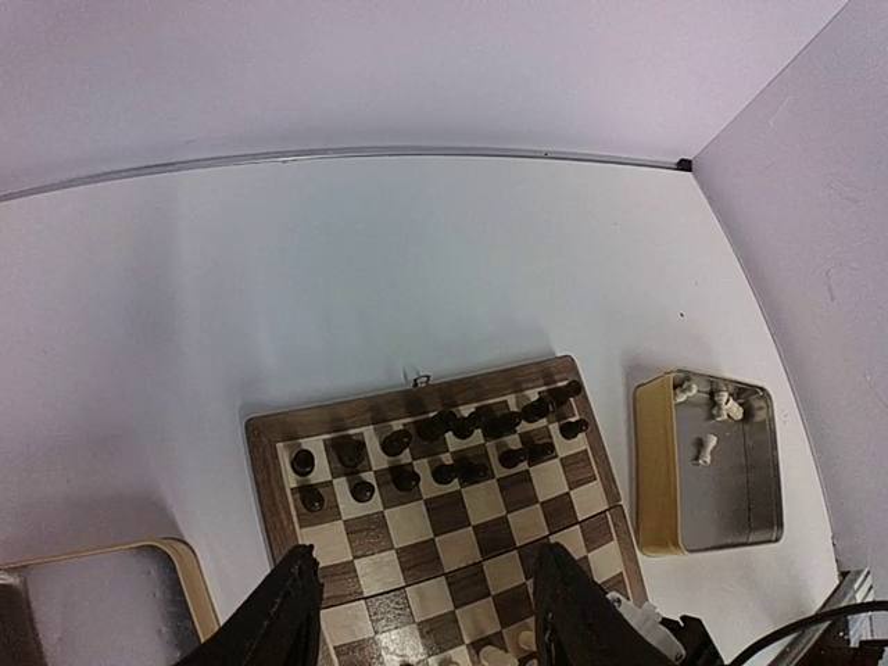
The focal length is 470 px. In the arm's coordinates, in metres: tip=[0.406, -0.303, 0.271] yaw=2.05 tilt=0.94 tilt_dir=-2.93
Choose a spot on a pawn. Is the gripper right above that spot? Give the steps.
Pawn: pixel (572, 429)
Where the gripper would land: (312, 544)
Error right in the picture ≈ 0.202 m
Error up in the picture ≈ 0.093 m
Picture right, in the arm's axes = (cos(yaw), sin(yaw)) = (cos(2.05), sin(2.05)) = (-0.461, 0.887)
Picture up, in the arm's axes = (-sin(yaw), cos(yaw)) = (-0.887, -0.461)
Move = error right · picture right + error up · picture up = 0.202 · (-0.461, 0.887) + 0.093 · (-0.887, -0.461) = (-0.176, 0.136) m
Goal = tip + move = (0.406, -0.303) + (-0.176, 0.136) = (0.230, -0.167) m
Length of the move = √((-0.176)² + 0.136²) = 0.222 m
Lined up (within 0.02 m)? 0.222 ≥ 0.02, so no
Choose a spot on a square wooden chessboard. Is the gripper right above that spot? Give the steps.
Square wooden chessboard: pixel (426, 565)
Where the gripper would land: (312, 544)
Error right in the picture ≈ 0.080 m
Error up in the picture ≈ -0.013 m
Picture right, in the arm's axes = (cos(yaw), sin(yaw)) = (cos(2.05), sin(2.05)) = (-0.461, 0.887)
Picture up, in the arm's axes = (-sin(yaw), cos(yaw)) = (-0.887, -0.461)
Move = error right · picture right + error up · picture up = 0.080 · (-0.461, 0.887) + (-0.013) · (-0.887, -0.461) = (-0.025, 0.077) m
Goal = tip + move = (0.406, -0.303) + (-0.025, 0.077) = (0.381, -0.226) m
Length of the move = √((-0.025)² + 0.077²) = 0.081 m
Lined up (within 0.02 m)? 0.081 ≥ 0.02, so no
